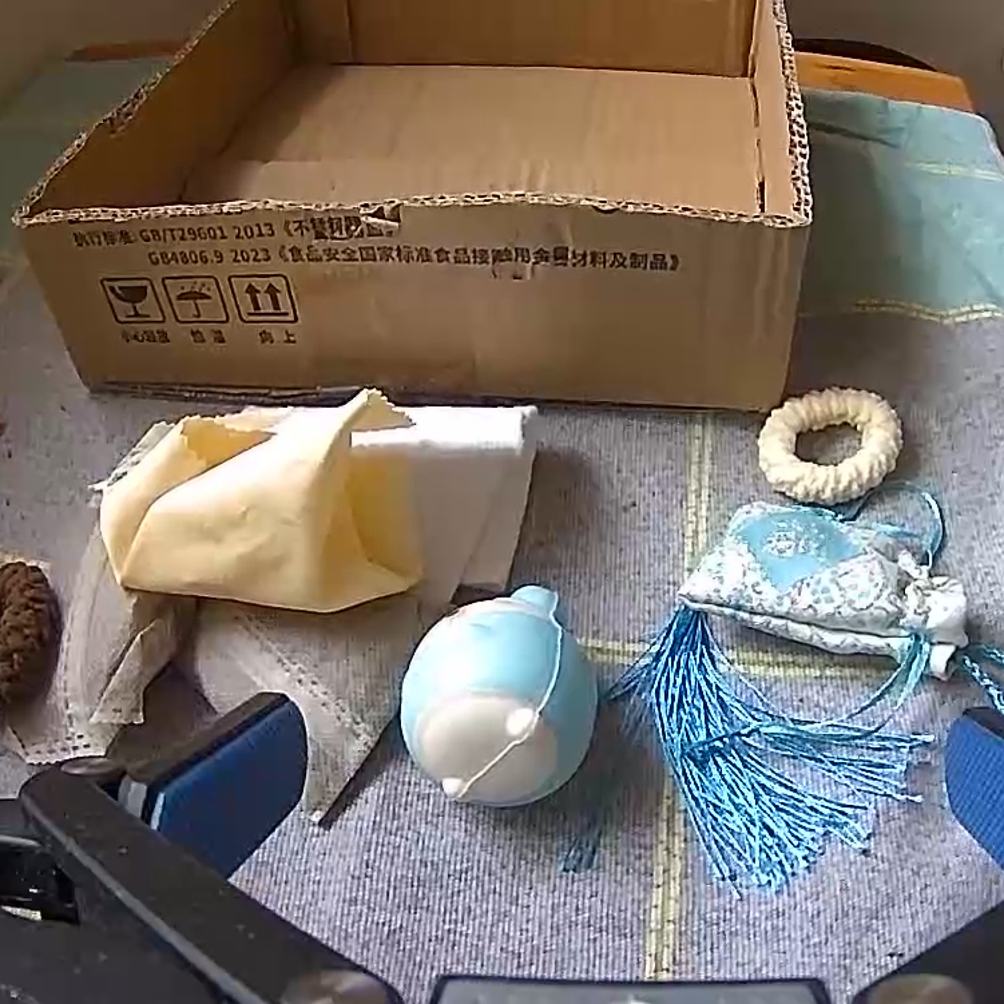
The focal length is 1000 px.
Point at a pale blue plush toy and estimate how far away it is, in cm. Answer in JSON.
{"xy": [497, 699], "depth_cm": 20.7}
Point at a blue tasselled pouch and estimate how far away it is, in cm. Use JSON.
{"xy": [825, 579], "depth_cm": 25.6}
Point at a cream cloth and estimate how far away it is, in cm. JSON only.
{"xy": [304, 519], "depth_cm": 22.0}
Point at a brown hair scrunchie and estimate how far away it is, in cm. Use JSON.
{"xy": [6, 639], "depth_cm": 22.6}
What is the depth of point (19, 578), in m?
0.24
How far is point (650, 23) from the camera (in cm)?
45.7
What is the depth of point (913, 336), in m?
0.35
